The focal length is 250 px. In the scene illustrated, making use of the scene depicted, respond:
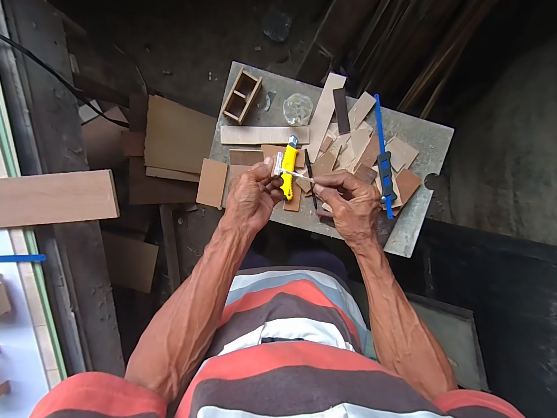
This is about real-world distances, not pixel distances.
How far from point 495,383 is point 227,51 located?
5.089 ft

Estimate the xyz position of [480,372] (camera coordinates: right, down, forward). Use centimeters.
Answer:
(60.9, 49.3, 74.5)

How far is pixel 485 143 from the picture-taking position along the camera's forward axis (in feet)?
3.124

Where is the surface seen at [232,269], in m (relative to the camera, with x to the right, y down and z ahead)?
(-0.063, 0.082, 0.339)

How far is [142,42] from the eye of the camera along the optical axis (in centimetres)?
111.7

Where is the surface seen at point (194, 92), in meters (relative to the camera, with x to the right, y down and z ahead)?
(-0.393, -0.542, 1.157)

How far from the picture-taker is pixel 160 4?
3.537 feet

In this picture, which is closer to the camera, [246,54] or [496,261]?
[496,261]

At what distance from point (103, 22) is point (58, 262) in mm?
1193

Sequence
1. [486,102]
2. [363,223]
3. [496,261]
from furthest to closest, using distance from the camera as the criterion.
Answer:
1. [486,102]
2. [496,261]
3. [363,223]

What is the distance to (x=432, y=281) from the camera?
942 mm

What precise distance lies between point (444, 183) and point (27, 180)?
4.687 feet

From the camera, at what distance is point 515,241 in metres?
0.656

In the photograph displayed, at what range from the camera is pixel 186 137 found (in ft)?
3.406

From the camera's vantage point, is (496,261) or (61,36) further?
(496,261)

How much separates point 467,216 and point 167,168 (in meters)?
1.299

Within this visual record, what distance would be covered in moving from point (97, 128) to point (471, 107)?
162.0cm

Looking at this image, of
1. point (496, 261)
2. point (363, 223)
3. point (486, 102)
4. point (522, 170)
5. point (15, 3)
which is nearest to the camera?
point (363, 223)

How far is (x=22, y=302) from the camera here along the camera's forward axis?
469 millimetres

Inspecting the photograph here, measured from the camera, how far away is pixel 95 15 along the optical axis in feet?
3.667

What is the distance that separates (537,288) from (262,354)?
69.0cm

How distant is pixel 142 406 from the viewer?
0.234 m

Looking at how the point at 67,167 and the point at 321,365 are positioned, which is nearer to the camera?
the point at 321,365
